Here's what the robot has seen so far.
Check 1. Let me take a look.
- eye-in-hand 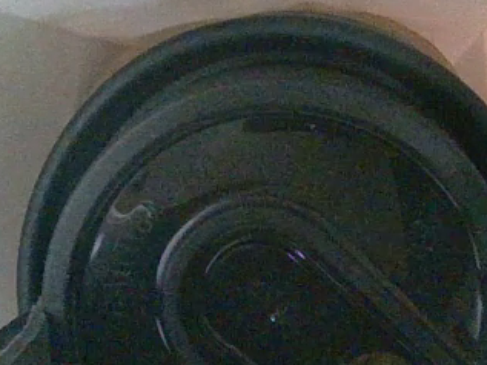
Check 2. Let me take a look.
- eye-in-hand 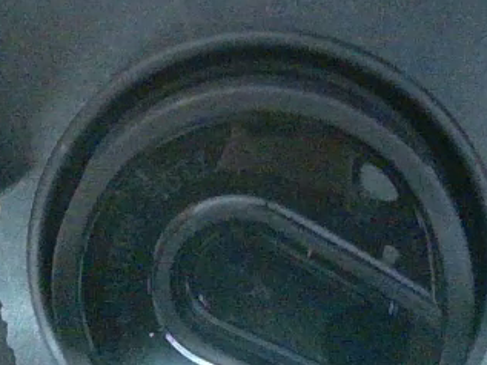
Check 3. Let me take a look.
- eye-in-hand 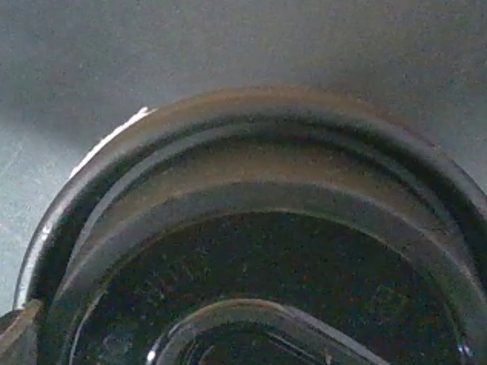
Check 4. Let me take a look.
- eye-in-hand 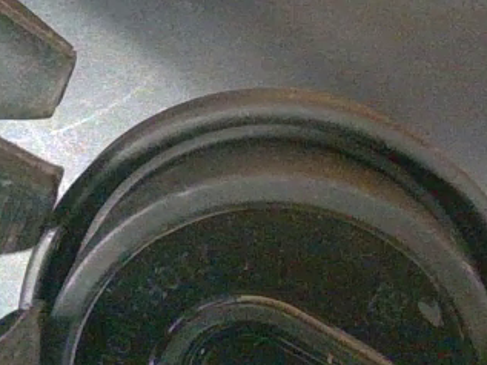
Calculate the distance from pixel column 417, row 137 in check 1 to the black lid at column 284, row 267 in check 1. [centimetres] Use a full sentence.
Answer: The direct distance between pixel column 417, row 137 in check 1 and the black lid at column 284, row 267 in check 1 works out to 2.7 cm.
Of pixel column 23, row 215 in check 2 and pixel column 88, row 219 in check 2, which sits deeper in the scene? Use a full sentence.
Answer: Of pixel column 23, row 215 in check 2 and pixel column 88, row 219 in check 2, the more remote from the camera is pixel column 23, row 215 in check 2.
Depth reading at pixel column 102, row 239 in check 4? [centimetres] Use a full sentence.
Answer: The scene depth at pixel column 102, row 239 in check 4 is 8.6 cm.
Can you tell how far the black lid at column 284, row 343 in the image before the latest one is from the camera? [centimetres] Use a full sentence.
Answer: The black lid at column 284, row 343 in the image before the latest one appears at a camera distance of 8.8 cm.
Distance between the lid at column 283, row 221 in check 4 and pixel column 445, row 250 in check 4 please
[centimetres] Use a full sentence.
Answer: Between the lid at column 283, row 221 in check 4 and pixel column 445, row 250 in check 4, the distance is 2.2 cm.
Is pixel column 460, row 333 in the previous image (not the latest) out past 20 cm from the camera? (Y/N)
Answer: N
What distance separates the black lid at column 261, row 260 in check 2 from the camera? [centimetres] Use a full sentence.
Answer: The black lid at column 261, row 260 in check 2 sits 10.2 cm from the camera.
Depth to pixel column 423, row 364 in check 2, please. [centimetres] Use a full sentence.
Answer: The estimated depth of pixel column 423, row 364 in check 2 from the camera is 10.2 cm.
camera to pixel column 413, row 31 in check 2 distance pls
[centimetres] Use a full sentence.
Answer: In camera coordinates, pixel column 413, row 31 in check 2 has a depth of 11.0 cm.
